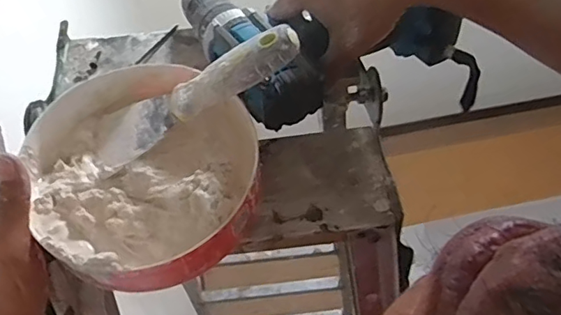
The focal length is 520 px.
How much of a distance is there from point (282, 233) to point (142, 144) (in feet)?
0.420

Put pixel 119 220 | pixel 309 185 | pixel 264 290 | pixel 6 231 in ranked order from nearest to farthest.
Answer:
pixel 6 231 → pixel 119 220 → pixel 309 185 → pixel 264 290

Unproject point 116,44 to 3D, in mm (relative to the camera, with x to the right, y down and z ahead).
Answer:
(-161, -111, 512)

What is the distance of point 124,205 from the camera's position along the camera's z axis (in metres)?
0.388

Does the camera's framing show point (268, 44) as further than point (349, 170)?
No

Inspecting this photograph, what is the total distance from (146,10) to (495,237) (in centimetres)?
95.9

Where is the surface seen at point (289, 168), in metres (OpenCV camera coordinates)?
(0.008, 0.009, 0.431)

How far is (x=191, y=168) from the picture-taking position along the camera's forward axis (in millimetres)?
427

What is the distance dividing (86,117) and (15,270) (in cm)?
14.2

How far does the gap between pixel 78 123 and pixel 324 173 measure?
0.679 feet

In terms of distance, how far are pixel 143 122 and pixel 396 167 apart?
2577 millimetres

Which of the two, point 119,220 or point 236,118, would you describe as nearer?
point 119,220

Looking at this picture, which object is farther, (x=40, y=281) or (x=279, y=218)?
(x=279, y=218)

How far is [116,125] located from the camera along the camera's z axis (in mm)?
430

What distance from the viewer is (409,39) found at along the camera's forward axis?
1.521ft

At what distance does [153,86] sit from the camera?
44.4 cm

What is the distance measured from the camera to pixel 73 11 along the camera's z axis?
93.5cm

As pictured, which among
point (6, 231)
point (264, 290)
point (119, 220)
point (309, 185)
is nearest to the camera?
point (6, 231)

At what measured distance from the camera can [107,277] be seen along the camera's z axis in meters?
0.348

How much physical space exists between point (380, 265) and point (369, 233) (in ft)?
0.138

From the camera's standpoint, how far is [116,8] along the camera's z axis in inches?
37.52

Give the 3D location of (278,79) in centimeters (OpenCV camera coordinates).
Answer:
(-0.2, -5.8, 39.2)

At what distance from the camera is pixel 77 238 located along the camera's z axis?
392 millimetres
